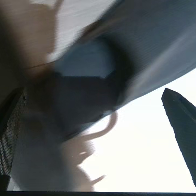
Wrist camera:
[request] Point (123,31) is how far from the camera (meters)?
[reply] 0.176 m
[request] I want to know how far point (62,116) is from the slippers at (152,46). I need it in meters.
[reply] 0.121 m
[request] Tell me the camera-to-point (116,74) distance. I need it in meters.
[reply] 0.187 m
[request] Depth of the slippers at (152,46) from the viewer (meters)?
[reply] 0.183 m
